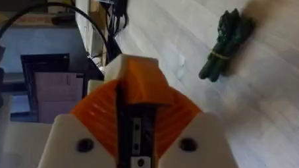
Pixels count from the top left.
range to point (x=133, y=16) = 65 cm
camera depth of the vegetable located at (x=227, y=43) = 30 cm
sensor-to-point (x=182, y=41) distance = 43 cm
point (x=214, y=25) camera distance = 35 cm
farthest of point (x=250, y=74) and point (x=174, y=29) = point (x=174, y=29)
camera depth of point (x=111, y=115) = 13 cm
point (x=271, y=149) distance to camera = 27 cm
